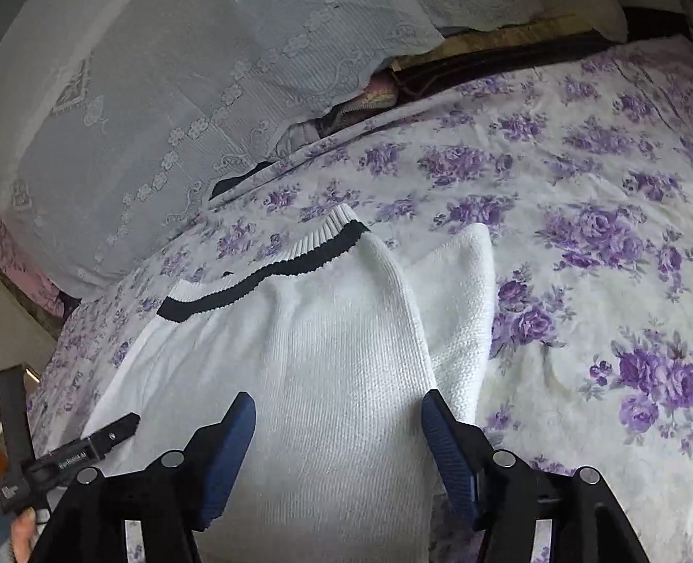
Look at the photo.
### Depth of the narrow under-layer at (461,307) from the viewer?
[A] 278 millimetres
[B] 67 millimetres
[C] 136 millimetres
[D] 567 millimetres
C

### distance from camera to pixel (180,98)?
[A] 340 millimetres
[B] 224 millimetres
[C] 518 millimetres
C

### Which is farther out, pixel (436,305) or pixel (219,77)?
[A] pixel (219,77)
[B] pixel (436,305)
A

### how far away is pixel (358,340) from the camera in this shot
[A] 74 millimetres
[B] 147 millimetres
B

### How much distance lies between the narrow under-layer at (461,307) and pixel (293,67), point to point?
[A] 980 millimetres
[B] 530 millimetres
[C] 286 millimetres
[D] 155 millimetres
B

